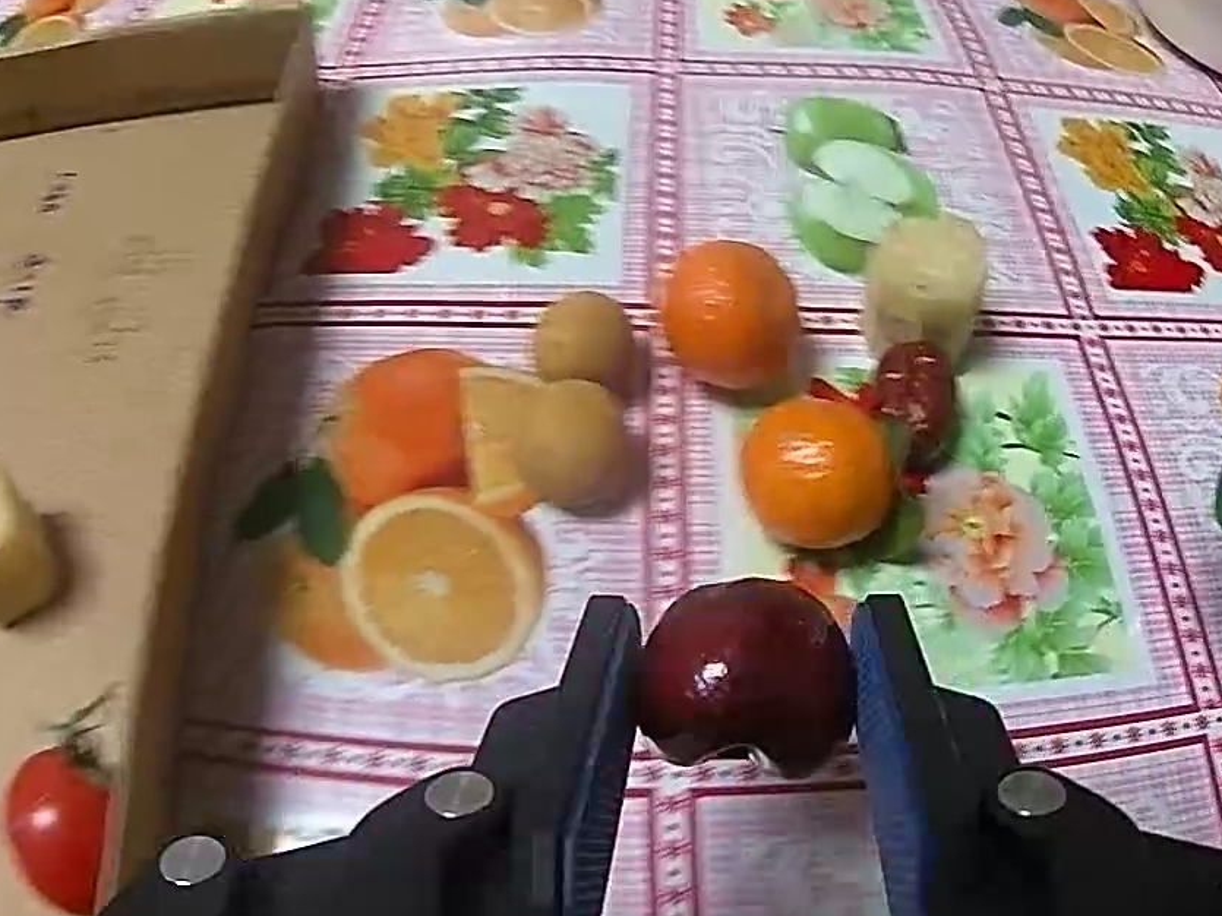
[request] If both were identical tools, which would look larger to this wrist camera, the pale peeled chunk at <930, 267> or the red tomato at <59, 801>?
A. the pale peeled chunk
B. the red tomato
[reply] B
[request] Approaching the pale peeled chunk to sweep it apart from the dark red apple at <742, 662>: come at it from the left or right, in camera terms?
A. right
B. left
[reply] B
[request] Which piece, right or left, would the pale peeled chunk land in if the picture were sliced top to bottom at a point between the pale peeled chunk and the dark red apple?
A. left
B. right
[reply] B
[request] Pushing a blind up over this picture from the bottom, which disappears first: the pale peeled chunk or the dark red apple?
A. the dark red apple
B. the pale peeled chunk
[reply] A
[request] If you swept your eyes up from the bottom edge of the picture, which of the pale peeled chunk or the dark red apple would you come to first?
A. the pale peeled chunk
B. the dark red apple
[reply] B
